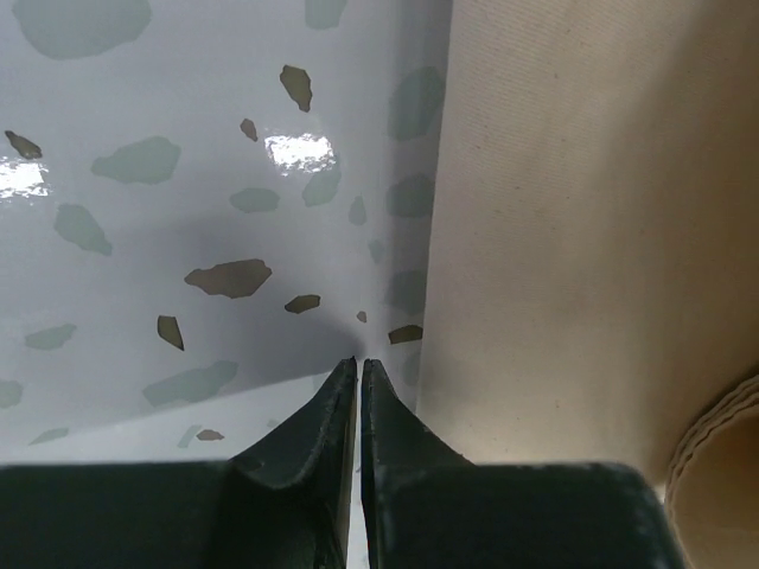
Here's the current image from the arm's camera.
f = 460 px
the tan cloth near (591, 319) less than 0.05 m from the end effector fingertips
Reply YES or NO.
NO
